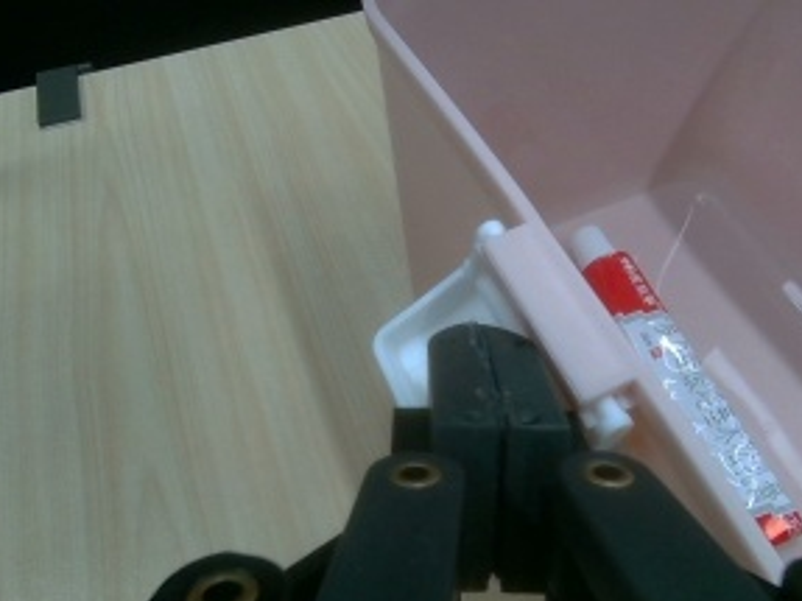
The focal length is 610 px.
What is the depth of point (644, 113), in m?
0.238
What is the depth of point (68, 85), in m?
0.314
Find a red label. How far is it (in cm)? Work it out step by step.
Location: (616, 280)
Edges: (602, 258), (639, 311)
Size in pixels = √((639 − 602)² + (311 − 258)²) = 65 px
True size ≈ 2.4 cm
Distance from the camera = focal length × true size ÷ size in pixels = 610 × 2.4 ÷ 65 = 22.5 cm
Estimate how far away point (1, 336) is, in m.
0.238
